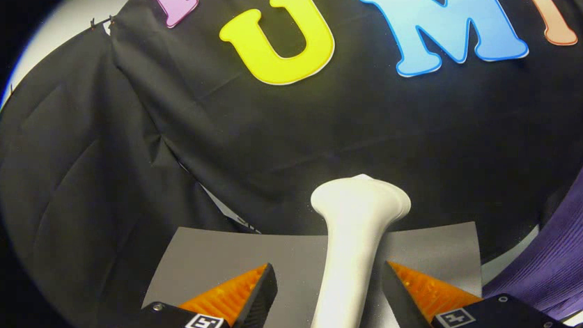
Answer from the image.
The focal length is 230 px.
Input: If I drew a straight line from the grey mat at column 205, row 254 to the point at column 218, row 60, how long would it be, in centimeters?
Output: 60.9 cm.
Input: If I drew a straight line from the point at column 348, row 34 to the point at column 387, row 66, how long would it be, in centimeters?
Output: 13.5 cm.
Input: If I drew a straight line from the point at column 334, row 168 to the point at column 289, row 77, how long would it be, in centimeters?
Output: 33.3 cm.
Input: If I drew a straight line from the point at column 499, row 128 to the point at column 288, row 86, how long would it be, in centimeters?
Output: 59.8 cm.
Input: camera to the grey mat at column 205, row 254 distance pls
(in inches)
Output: 13.7 in.
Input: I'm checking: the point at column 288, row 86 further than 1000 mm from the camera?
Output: Nope.
